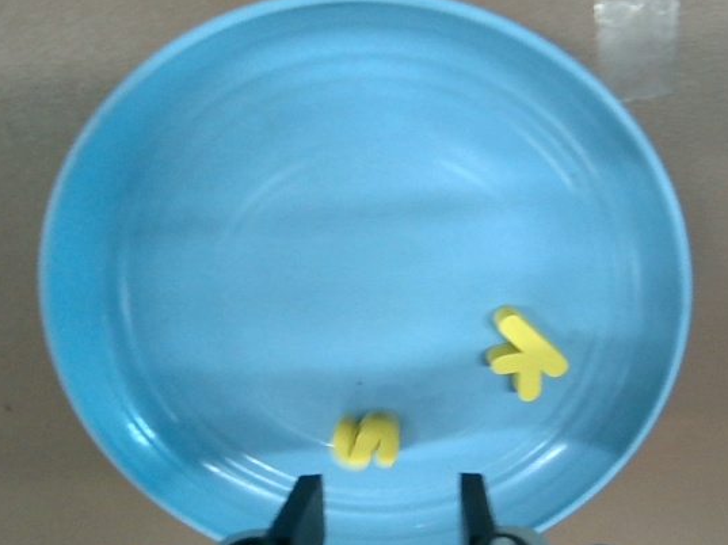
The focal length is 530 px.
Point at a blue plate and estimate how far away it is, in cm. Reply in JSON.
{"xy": [298, 216], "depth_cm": 16.4}
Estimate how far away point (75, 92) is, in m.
0.154
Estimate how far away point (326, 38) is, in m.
0.136
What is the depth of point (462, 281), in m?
0.177
